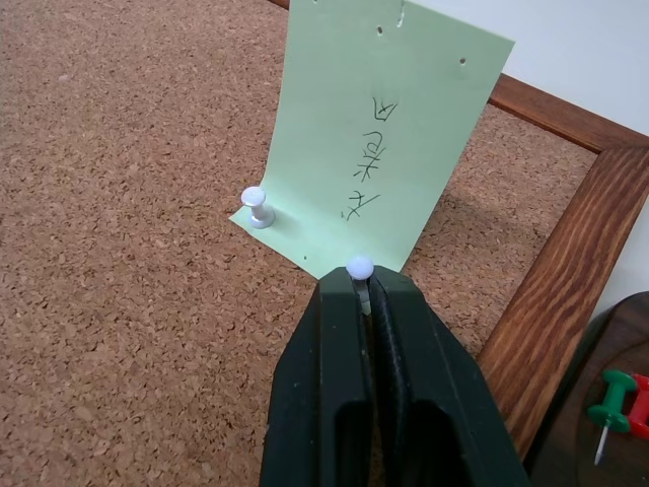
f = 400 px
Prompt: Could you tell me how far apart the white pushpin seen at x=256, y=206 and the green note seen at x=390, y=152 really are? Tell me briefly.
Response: Roughly 3.8cm.

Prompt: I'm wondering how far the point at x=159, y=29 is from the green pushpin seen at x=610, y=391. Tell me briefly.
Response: Looks like 20.7cm.

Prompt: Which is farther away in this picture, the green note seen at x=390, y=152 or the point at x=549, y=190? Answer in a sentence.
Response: That's the point at x=549, y=190.

